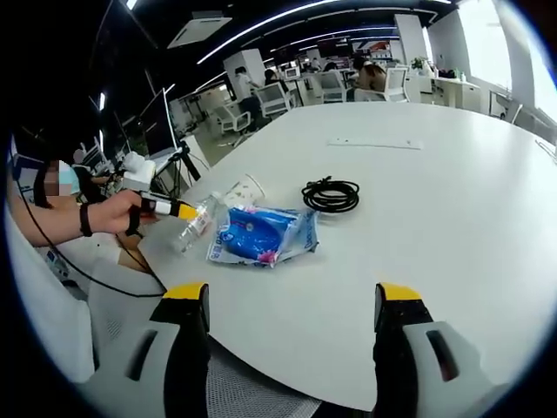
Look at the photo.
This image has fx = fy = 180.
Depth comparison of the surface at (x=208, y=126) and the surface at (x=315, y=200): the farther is the surface at (x=208, y=126).
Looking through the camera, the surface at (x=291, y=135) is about 70.9 centimeters away.
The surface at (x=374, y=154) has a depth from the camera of 43.7 centimeters.
